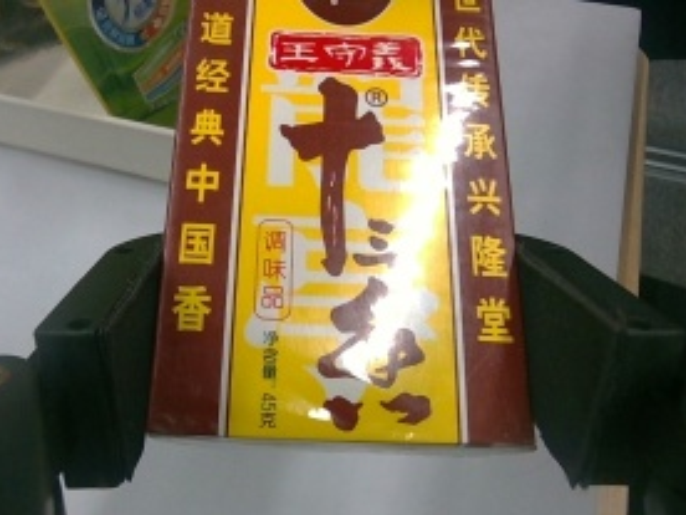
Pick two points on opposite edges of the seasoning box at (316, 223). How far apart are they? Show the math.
True size ≈ 5.3 cm
Endpoints: (167, 223), (510, 223)
Size in the image = 510 − 167 = 343 px
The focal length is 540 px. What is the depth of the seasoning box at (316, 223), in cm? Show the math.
Distance from the camera = focal length × true size / size in the image = 540 × 5.3 / 343 = 8.3 cm
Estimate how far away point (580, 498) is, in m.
0.194
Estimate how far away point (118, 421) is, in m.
0.067
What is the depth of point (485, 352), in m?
0.078
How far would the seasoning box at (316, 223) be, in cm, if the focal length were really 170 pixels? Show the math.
Distance from the camera = focal length × true size / size in the image = 170 × 5.3 / 343 = 2.6 cm
